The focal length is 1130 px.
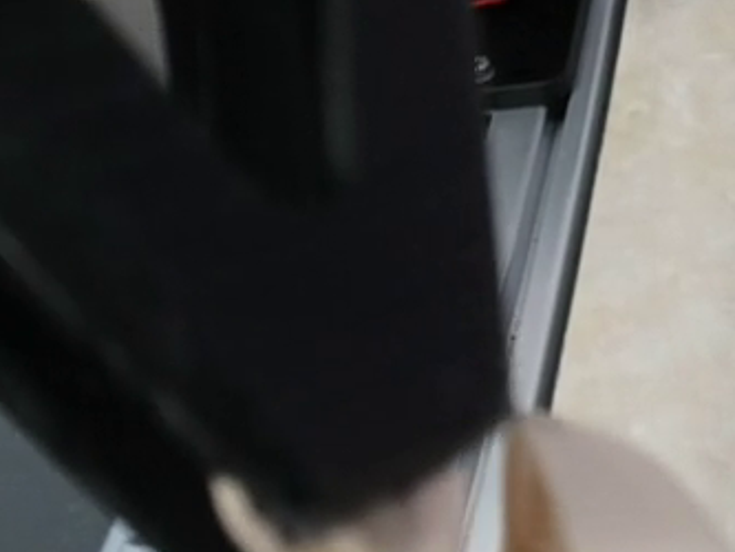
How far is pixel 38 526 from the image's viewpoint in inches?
14.16

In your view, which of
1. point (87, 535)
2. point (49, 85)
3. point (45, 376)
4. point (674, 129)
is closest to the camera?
point (49, 85)

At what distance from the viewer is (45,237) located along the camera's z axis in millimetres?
54

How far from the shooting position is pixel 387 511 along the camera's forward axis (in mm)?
62

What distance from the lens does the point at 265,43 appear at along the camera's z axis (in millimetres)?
75

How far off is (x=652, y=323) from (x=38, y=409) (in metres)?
0.283

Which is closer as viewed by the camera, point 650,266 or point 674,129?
point 650,266

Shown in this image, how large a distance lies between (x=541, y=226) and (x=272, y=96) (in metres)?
0.316

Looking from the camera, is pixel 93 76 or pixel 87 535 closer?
pixel 93 76

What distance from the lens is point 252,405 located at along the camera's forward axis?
5.4 cm

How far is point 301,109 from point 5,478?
1.145 feet

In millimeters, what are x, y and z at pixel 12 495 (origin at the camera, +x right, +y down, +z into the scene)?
(-123, 76, 376)

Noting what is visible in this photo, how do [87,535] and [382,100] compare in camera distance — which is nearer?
[382,100]

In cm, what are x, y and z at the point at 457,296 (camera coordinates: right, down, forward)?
(0.5, 0.1, 6.0)

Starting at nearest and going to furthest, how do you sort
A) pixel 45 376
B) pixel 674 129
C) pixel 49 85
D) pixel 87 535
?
pixel 49 85
pixel 45 376
pixel 87 535
pixel 674 129

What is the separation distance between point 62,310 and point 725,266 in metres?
0.312

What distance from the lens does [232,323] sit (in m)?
0.055

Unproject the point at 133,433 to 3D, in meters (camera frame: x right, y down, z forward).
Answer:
(-0.016, 0.011, 0.075)

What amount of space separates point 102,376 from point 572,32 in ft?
1.307

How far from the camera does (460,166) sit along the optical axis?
0.205ft

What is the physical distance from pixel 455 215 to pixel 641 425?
26.2cm

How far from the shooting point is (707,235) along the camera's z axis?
1.160ft

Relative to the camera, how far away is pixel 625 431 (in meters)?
0.310
